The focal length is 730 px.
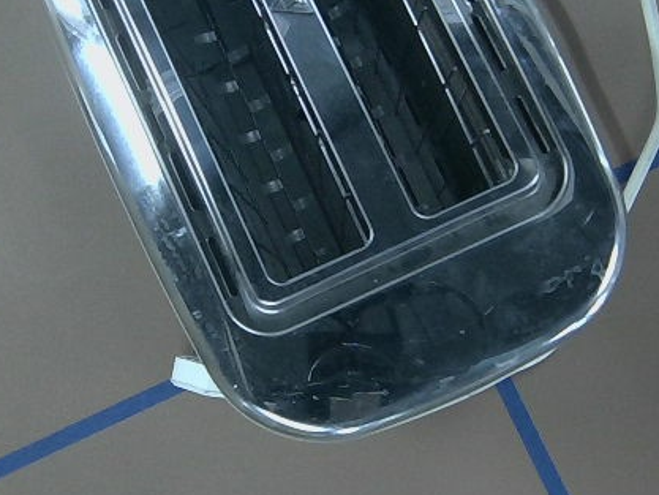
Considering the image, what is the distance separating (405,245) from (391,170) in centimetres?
2.5

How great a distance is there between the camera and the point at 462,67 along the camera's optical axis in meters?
0.246

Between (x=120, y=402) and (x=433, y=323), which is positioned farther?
(x=120, y=402)

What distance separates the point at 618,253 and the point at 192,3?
21.1cm

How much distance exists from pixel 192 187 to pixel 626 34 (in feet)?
1.014

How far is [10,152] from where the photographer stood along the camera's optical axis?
1.427 ft

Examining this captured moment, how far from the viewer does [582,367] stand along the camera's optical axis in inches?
16.22

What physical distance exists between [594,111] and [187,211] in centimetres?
28.3

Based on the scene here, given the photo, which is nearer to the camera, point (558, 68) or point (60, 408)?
point (558, 68)

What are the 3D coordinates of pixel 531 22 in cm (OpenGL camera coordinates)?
(6.8, 7.6, -24.6)

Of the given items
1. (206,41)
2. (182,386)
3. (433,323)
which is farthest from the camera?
(182,386)

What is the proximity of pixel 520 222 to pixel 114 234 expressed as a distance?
26.7cm

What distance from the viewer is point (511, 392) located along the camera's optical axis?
0.411 m

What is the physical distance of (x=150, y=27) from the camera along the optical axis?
0.813ft

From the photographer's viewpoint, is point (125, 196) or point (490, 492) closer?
point (125, 196)

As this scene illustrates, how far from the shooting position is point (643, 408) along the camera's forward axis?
408 millimetres

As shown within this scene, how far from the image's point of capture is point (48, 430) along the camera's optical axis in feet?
1.366

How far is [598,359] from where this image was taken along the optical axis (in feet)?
1.352

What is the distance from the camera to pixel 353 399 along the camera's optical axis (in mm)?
234

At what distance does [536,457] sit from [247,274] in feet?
0.803

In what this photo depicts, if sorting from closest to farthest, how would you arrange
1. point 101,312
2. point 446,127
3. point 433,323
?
point 433,323 < point 446,127 < point 101,312

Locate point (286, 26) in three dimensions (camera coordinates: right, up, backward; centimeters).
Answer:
(-1.4, 7.4, -24.6)

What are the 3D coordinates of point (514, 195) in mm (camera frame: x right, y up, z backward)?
(60, 17, -239)
